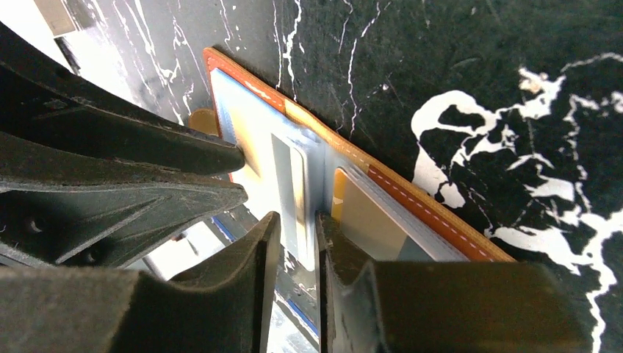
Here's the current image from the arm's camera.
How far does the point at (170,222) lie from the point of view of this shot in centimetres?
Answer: 14.8 cm
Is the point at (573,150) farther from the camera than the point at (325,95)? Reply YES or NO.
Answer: NO
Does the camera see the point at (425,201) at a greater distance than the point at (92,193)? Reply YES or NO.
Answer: NO
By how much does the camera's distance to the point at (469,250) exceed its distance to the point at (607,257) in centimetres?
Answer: 2.2 cm
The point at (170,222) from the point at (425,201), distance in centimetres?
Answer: 11.4 cm
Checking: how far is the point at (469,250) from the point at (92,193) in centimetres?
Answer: 13.3 cm
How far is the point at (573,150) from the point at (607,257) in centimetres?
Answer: 2.6 cm
